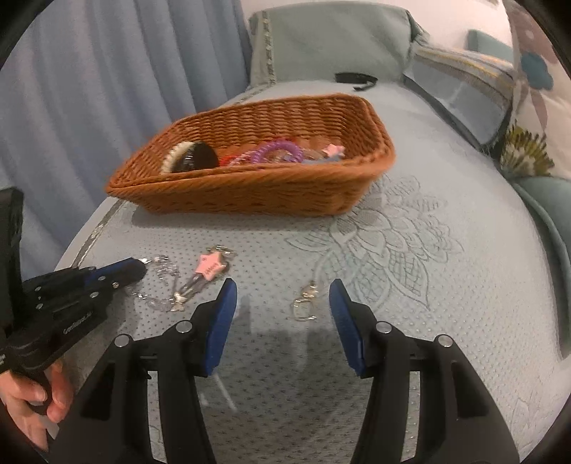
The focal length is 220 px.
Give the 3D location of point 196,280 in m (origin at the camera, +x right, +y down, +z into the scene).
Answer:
(-0.069, 0.037, 0.156)

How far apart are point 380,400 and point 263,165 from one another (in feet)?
0.44

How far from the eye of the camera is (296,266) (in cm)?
15.6

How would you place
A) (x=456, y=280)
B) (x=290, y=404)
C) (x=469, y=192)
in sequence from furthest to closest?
(x=469, y=192) > (x=456, y=280) > (x=290, y=404)

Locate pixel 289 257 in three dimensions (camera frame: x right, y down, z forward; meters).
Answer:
(0.003, 0.019, 0.162)

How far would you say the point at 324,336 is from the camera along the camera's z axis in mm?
119

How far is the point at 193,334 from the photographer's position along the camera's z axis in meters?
0.07

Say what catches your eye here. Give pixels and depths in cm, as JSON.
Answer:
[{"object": "metal clasp", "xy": [305, 303], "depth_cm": 13.5}]

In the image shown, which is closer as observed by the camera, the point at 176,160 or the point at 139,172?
the point at 176,160

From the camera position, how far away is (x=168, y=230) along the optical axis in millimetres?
207

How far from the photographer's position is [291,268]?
0.15 m

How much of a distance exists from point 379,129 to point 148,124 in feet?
2.13

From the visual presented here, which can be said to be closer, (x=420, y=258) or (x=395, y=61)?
(x=420, y=258)

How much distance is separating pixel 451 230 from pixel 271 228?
0.530 feet

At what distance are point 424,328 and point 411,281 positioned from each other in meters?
0.04

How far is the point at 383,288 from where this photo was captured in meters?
0.13

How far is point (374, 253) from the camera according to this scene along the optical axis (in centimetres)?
15.2

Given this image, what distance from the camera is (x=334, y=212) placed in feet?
0.57
